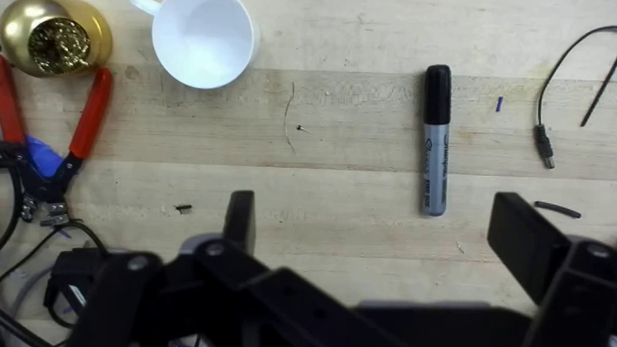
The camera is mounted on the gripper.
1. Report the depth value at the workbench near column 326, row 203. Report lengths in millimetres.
The depth is 427 millimetres.
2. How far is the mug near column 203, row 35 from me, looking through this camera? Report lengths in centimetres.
It's 31.2 centimetres away.
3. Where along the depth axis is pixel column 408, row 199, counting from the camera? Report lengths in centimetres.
Roughly 42.8 centimetres from the viewpoint.
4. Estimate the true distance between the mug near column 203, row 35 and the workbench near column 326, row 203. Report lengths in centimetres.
Looks like 19.6 centimetres.
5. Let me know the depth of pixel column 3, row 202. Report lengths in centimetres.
Estimated at 42.4 centimetres.
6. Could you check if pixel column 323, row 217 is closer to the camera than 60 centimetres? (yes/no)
Yes
